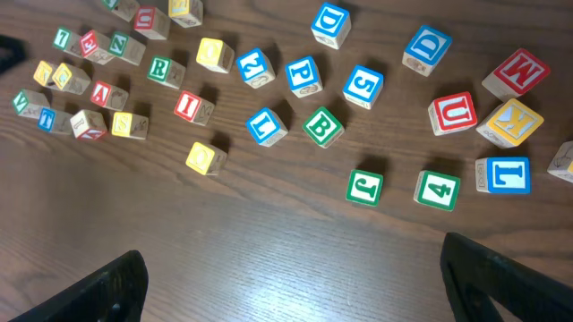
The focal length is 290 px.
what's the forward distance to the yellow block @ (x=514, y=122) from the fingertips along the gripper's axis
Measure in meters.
0.162
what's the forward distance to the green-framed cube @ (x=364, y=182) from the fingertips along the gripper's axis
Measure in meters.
0.170
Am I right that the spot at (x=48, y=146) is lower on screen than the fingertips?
No.
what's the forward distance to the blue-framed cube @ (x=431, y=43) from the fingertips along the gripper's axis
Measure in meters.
0.214
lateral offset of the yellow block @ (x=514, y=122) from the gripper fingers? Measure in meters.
right by 0.193
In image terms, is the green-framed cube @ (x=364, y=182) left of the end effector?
No.
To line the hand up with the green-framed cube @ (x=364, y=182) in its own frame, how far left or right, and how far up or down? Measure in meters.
right by 0.076, down by 0.063
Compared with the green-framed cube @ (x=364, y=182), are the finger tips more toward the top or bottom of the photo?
Bottom.
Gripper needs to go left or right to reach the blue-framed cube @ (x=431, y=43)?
right
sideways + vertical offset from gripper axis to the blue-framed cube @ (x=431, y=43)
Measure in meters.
right by 0.134, up by 0.058
